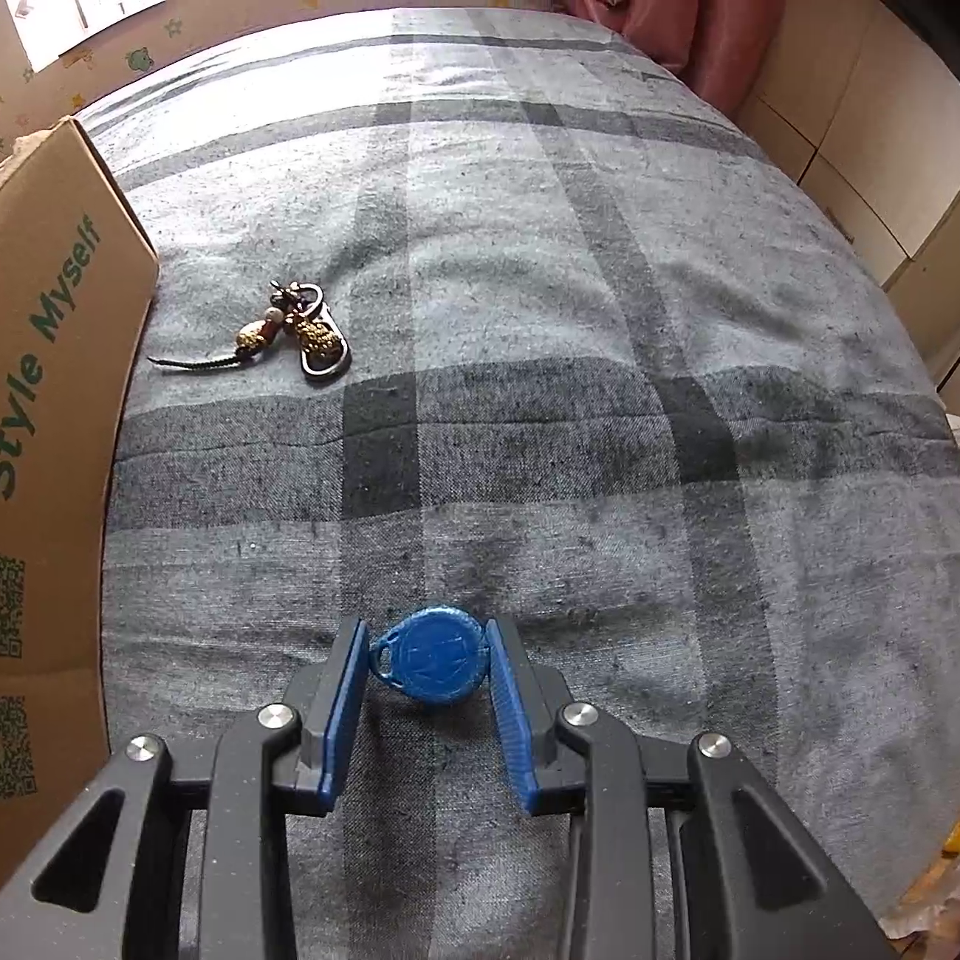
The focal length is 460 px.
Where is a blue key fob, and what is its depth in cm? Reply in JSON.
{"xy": [434, 654], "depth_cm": 11.4}
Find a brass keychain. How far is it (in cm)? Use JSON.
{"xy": [298, 308], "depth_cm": 17.8}
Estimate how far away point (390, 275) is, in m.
0.183
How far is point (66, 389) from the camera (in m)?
0.127
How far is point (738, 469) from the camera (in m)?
0.139
